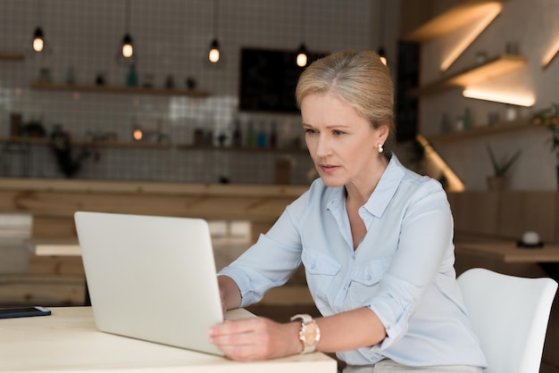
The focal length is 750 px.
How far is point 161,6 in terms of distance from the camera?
769 cm

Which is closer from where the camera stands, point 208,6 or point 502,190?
point 502,190

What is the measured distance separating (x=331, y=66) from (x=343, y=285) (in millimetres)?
442

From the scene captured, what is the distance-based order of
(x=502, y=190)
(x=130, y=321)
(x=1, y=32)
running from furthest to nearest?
(x=1, y=32)
(x=502, y=190)
(x=130, y=321)

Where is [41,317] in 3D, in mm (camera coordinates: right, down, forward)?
(-448, 246, 1412)

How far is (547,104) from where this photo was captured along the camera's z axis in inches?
193

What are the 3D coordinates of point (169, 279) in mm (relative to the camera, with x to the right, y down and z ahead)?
(-160, 136, 1091)

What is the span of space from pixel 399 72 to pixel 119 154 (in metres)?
3.02

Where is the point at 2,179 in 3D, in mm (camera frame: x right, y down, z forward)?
(-1976, -48, 5352)

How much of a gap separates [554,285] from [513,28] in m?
4.41

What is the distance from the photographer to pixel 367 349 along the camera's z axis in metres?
1.31

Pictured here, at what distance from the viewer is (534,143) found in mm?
5109

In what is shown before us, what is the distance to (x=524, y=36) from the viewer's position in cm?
530

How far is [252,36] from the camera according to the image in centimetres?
783

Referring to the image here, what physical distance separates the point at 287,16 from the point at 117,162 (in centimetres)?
234

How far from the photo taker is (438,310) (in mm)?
1490

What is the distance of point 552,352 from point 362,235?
2554 mm

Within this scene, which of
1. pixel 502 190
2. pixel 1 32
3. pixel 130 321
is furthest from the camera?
pixel 1 32

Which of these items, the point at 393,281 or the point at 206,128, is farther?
the point at 206,128

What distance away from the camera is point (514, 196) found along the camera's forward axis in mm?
4801

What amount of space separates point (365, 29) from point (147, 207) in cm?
368

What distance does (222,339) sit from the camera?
103 centimetres

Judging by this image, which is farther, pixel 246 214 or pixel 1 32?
pixel 1 32
